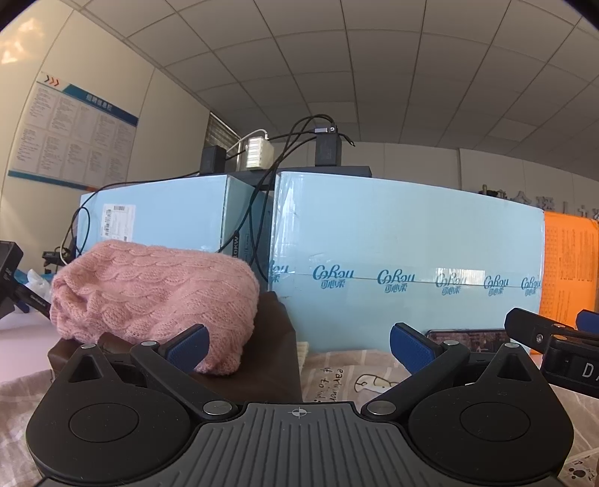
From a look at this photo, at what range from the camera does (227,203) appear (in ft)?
1.31

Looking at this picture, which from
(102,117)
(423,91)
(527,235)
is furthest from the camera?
(423,91)

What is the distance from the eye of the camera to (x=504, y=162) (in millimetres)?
3290

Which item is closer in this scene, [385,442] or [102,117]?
[385,442]

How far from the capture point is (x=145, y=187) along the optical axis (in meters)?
0.45

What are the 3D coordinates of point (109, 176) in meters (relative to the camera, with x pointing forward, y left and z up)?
(1.871, 1.598, 0.679)

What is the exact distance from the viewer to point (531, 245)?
352mm

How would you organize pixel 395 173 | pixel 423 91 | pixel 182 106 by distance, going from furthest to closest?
pixel 395 173
pixel 182 106
pixel 423 91

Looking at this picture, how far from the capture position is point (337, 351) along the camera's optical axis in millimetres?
355

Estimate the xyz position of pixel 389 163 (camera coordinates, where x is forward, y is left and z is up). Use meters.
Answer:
(3.848, -1.323, 1.394)

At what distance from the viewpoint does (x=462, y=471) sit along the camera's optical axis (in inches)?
1.38

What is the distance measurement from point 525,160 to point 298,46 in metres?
3.82

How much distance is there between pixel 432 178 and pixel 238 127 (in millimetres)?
2963

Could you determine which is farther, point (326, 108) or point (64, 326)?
point (326, 108)

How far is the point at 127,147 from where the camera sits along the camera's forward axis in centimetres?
200.6

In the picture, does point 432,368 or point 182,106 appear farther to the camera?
point 182,106

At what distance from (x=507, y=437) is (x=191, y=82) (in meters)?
3.36

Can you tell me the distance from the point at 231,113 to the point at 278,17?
187.8 cm

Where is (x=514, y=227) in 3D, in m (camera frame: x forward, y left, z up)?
(0.354, -0.344, 0.049)

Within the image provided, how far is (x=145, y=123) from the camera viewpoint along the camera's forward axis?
2158 millimetres

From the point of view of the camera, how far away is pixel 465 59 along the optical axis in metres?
1.63

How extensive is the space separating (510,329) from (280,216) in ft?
0.99

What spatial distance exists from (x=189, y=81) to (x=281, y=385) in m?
3.24
